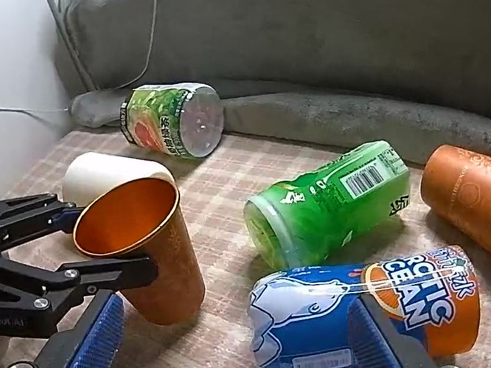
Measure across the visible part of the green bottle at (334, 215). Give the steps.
Actual size ~ 5.6 cm
Opposite edges: (315, 171), (347, 242)
Size in the image = sqrt((347 - 315)**2 + (242 - 171)**2) = 78 px
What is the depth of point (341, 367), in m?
0.182
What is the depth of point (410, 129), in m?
0.315
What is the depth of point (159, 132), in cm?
39.2
